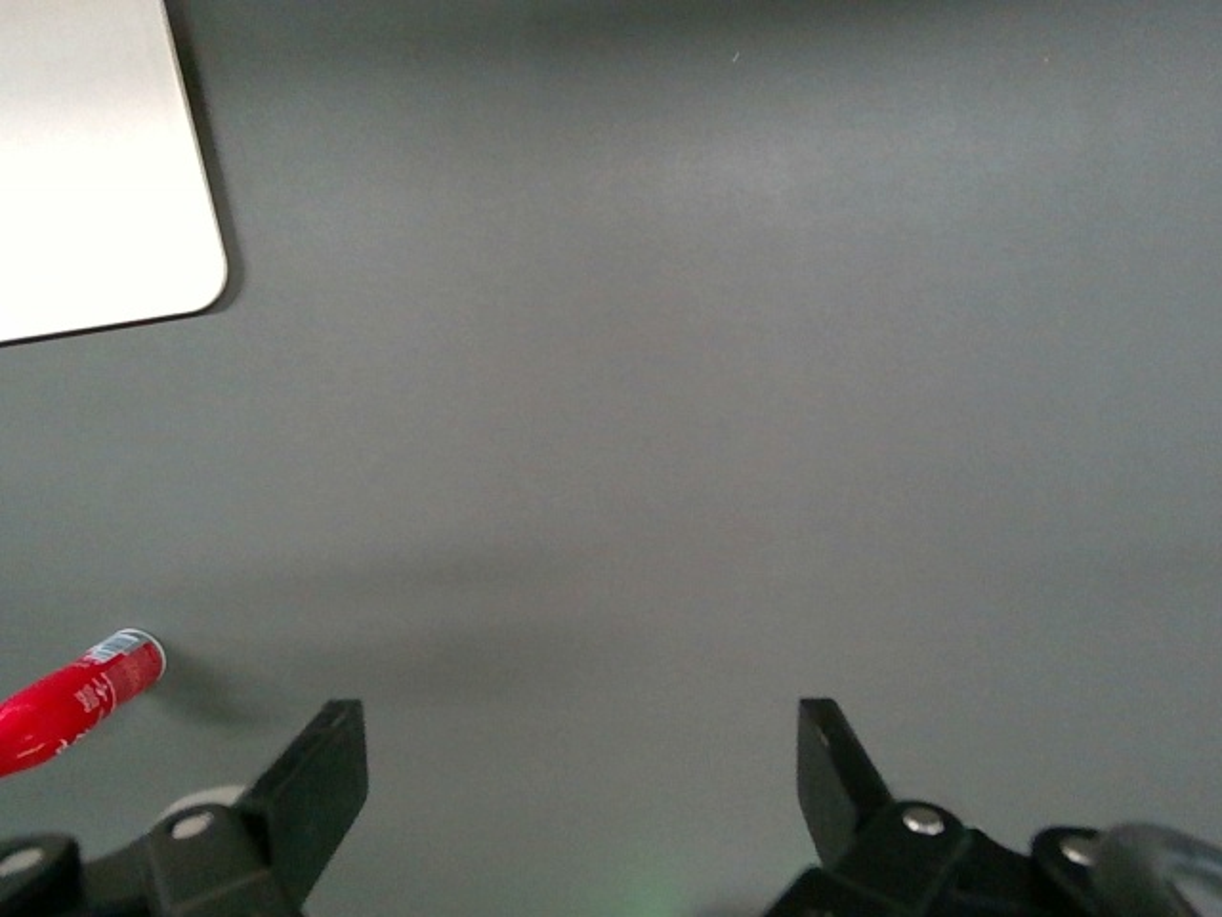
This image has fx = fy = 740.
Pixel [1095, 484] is zero centimetres above the tabletop.
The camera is fifty-seven centimetres above the tabletop.
